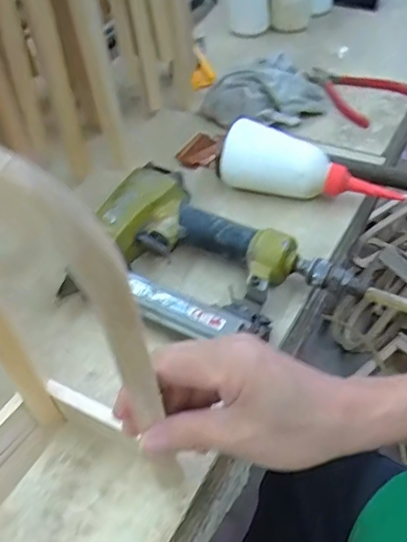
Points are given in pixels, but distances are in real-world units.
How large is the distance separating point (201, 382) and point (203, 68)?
0.599 metres

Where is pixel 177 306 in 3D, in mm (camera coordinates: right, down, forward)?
(-19, 29, 403)

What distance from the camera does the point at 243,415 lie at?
0.251 metres

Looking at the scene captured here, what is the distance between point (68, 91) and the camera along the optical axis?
0.519 meters

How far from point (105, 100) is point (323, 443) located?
43.1 centimetres

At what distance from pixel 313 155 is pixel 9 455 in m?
0.370

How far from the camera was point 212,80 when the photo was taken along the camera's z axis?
0.721 metres

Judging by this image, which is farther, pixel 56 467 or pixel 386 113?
pixel 386 113

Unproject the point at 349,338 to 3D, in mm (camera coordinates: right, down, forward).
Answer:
(349, 161, 1191)

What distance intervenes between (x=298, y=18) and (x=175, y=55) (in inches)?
12.77

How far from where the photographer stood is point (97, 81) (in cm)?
54.1

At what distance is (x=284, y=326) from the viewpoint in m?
0.411

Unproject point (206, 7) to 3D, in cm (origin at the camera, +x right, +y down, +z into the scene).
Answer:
(1.1, -48.4, 100.9)

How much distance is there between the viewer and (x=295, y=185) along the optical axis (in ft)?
1.648

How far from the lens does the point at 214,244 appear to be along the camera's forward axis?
1.464ft

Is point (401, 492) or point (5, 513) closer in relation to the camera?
point (5, 513)

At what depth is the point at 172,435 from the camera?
10.36 inches

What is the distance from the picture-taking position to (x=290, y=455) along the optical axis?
25.2cm

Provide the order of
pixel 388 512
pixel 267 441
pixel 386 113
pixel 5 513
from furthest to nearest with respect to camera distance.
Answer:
pixel 386 113 > pixel 388 512 > pixel 5 513 > pixel 267 441

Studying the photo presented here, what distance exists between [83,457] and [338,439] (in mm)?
177

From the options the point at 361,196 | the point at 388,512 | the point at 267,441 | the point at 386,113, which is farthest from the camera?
the point at 386,113

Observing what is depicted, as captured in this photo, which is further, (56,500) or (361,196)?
(361,196)

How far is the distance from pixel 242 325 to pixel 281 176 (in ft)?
0.623
